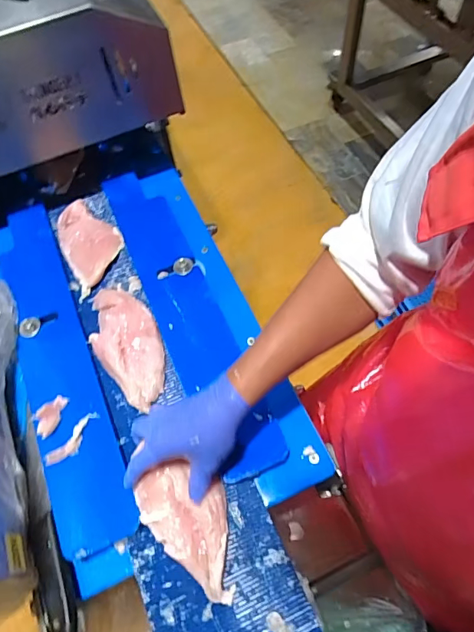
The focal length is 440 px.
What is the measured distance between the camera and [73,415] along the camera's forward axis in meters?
0.558

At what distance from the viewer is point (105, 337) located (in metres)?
0.605

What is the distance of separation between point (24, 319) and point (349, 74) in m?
1.780

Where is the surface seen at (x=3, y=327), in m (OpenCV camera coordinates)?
(-0.322, 0.015, 0.609)

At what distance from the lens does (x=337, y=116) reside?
2102 mm

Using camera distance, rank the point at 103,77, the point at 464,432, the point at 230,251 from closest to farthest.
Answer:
1. the point at 464,432
2. the point at 103,77
3. the point at 230,251

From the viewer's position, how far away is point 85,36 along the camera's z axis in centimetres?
56.0

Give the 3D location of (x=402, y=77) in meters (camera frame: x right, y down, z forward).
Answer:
(0.772, -1.113, 2.066)

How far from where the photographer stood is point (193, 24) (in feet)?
7.613

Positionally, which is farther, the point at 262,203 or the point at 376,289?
the point at 262,203

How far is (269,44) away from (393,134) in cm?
86.0

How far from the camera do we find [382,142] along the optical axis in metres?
2.042

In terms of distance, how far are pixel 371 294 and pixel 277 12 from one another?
8.344 ft

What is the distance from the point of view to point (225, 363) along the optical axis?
23.31 inches

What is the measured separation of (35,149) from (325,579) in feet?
2.280

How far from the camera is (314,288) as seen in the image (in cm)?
42.9

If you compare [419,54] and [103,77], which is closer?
[103,77]

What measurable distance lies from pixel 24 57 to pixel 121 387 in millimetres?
432

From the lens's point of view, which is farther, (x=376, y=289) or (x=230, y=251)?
(x=230, y=251)

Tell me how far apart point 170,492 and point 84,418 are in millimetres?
148

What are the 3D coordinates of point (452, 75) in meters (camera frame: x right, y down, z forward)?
(1.142, -1.276, 2.346)

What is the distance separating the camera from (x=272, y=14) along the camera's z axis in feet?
7.779

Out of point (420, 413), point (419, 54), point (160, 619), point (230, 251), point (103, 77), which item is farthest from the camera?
point (419, 54)
